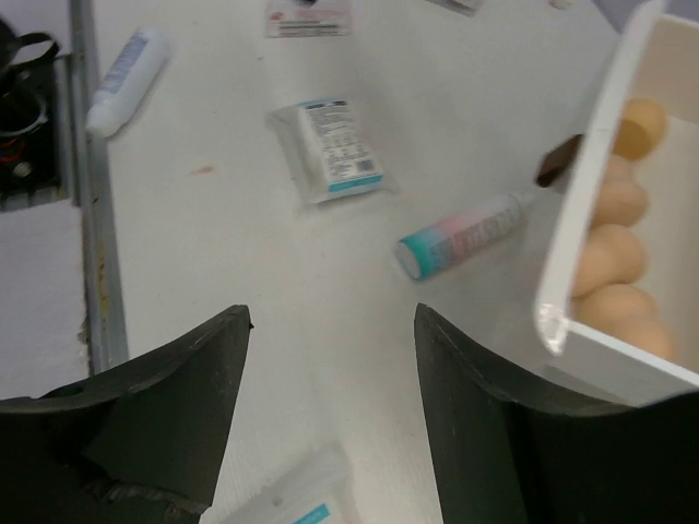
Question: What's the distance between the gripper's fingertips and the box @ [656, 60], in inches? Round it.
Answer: 12 in

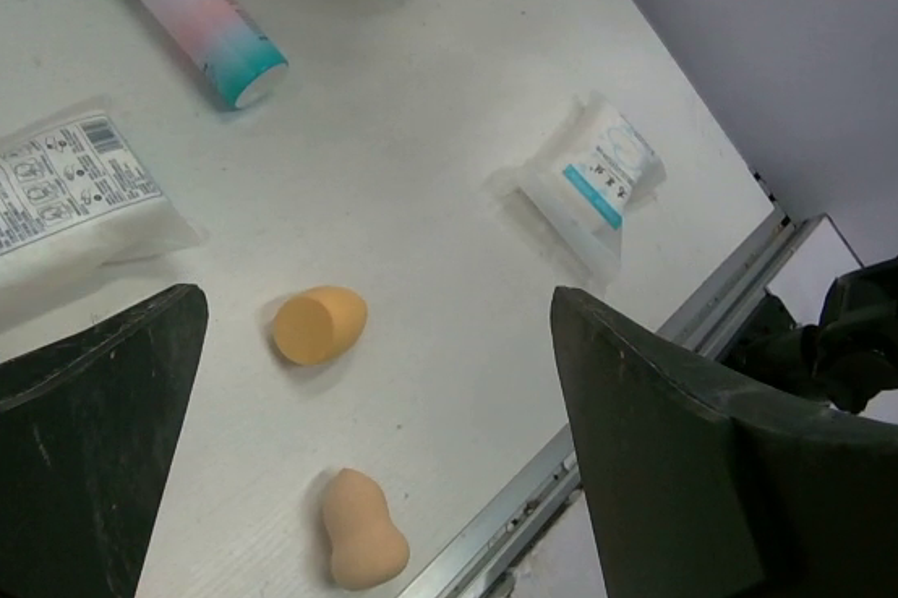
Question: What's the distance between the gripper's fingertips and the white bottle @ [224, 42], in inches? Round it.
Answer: 11 in

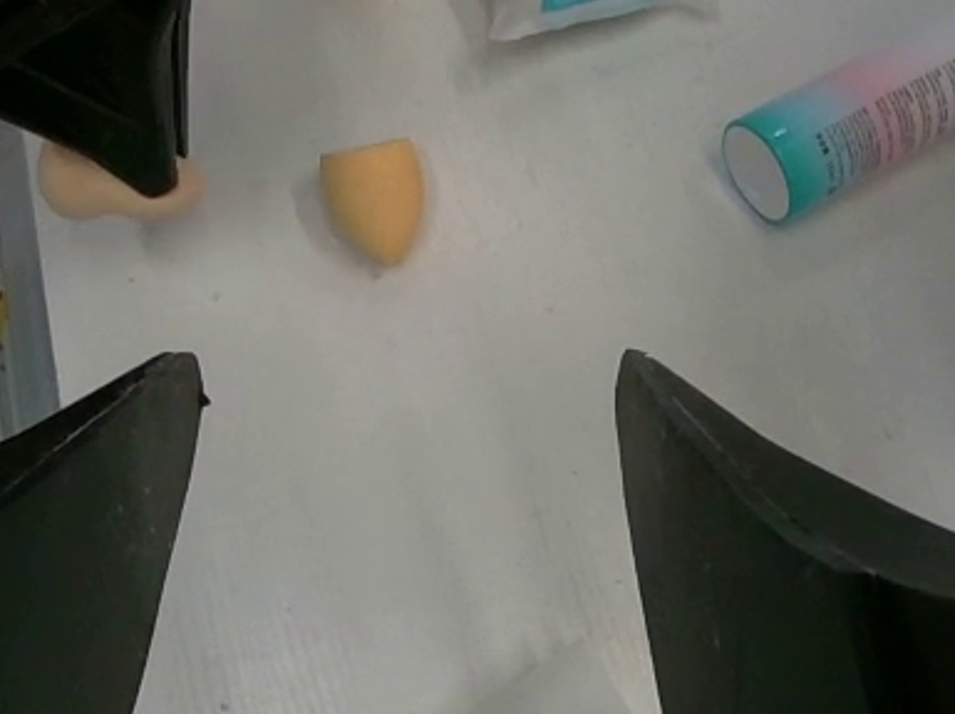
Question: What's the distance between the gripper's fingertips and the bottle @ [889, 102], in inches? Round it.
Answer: 11 in

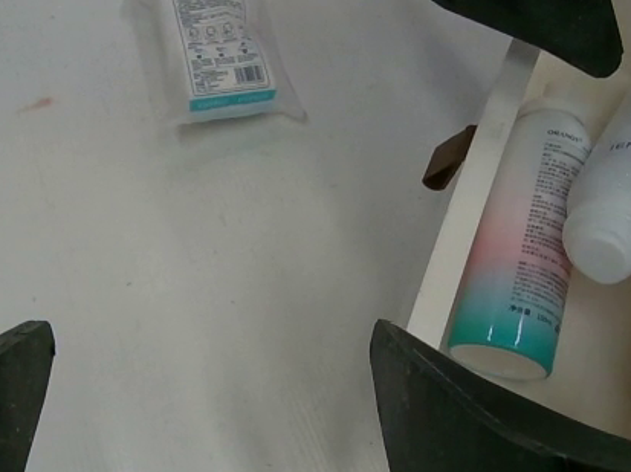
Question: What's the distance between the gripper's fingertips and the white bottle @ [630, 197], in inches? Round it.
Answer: 8 in

